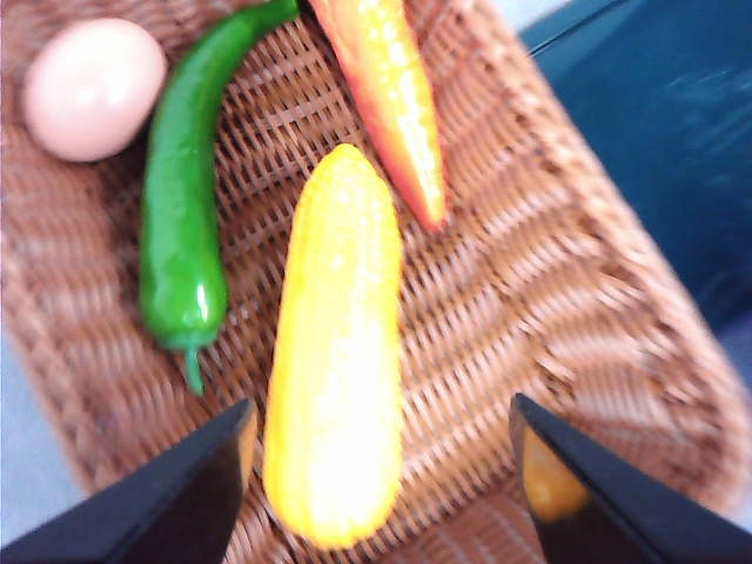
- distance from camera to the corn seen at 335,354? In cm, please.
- 17.9 centimetres or so.
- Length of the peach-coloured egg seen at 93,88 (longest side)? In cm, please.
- It's 6.1 centimetres long.
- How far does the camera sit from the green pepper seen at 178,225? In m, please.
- I'd say 0.202 metres.
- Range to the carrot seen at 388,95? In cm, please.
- 21.1 centimetres or so.
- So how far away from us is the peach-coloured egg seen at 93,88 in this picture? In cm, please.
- The depth is 20.3 centimetres.
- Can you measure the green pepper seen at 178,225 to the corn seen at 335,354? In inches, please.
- ~3.1 inches
